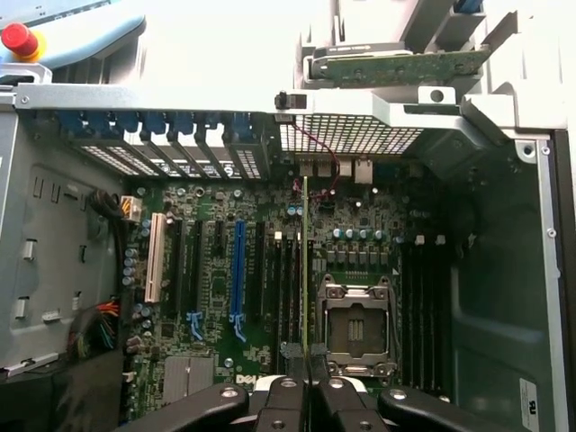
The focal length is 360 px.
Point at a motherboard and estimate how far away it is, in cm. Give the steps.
Location: (219, 276)
Endpoints: (134, 300), (442, 277)
Size in the image = sqrt((442 - 134)**2 + (300 - 277)**2) = 309 px
True size ~ 30.1 cm
Depth = focal length * true size / size in the image = 360 * 30.1 / 309 = 35.1 cm
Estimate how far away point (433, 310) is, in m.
0.340
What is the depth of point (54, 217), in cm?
26.0
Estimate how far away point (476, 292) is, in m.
0.301
